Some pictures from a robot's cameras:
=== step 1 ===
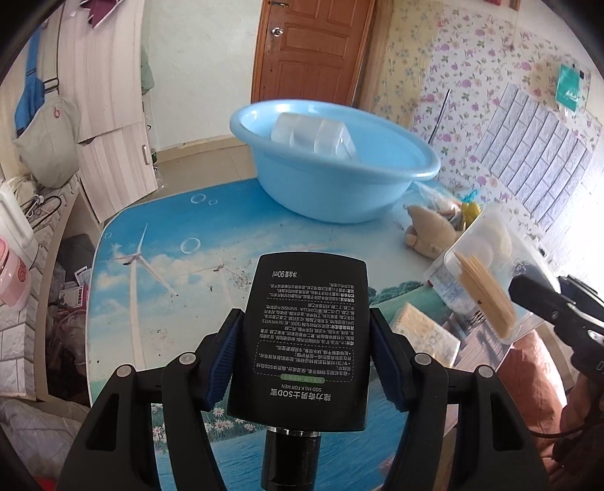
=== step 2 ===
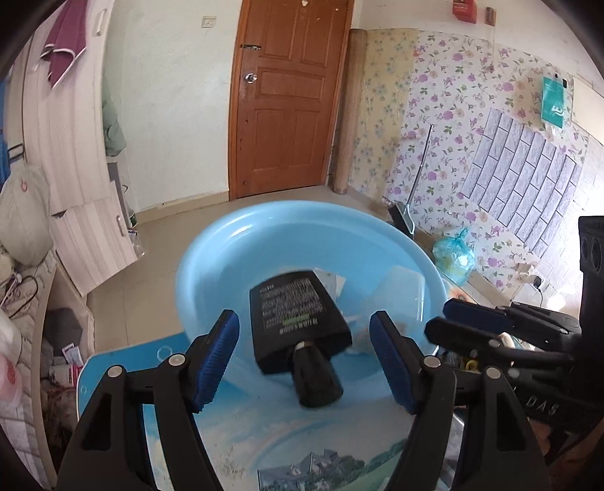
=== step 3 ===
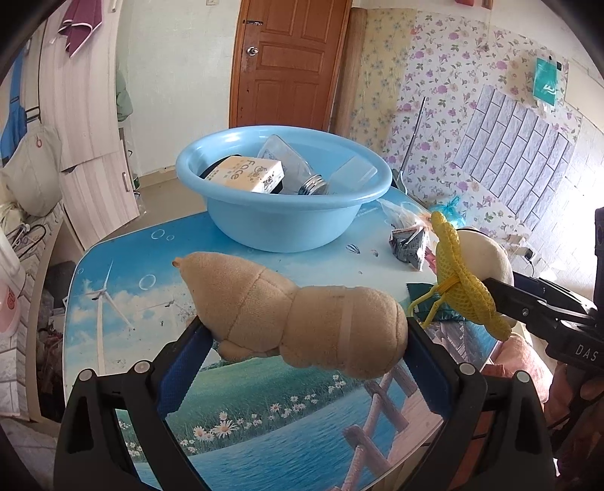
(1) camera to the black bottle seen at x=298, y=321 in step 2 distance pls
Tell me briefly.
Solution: Around 10.4 cm.
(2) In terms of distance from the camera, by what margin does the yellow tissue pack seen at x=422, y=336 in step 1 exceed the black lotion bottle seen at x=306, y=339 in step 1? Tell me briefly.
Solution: Around 5.5 cm deeper.
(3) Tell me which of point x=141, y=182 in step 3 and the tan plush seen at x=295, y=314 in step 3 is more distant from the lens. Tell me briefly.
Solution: Point x=141, y=182 in step 3 is the more distant one.
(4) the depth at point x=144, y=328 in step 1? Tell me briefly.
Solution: About 14.7 cm from the camera.
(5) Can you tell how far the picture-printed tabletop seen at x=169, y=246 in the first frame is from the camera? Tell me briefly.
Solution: That's 20.7 cm.
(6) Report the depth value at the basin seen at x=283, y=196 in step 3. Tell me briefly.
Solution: Roughly 16.7 cm.
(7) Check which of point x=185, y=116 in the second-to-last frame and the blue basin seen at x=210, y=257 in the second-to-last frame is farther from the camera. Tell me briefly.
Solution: Point x=185, y=116 in the second-to-last frame is the more distant one.
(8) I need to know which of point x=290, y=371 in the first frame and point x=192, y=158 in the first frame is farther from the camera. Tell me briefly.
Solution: Point x=192, y=158 in the first frame is further.
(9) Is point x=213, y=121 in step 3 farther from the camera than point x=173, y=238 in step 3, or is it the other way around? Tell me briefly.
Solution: Point x=213, y=121 in step 3 is more distant.
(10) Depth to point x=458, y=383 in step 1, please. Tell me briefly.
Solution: It's 6.1 cm away.
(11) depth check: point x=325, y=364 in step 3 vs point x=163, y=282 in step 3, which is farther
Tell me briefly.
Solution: That would be point x=163, y=282 in step 3.
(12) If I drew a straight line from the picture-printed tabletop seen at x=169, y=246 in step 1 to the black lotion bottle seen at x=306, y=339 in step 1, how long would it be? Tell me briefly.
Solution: Roughly 18.2 cm.
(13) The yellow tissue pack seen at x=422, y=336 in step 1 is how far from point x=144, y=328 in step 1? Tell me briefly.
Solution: Around 21.6 cm.
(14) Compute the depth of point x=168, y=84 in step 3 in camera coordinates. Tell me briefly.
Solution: 95.2 cm or so.
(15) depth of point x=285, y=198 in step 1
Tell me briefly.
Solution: Maybe 23.7 cm.
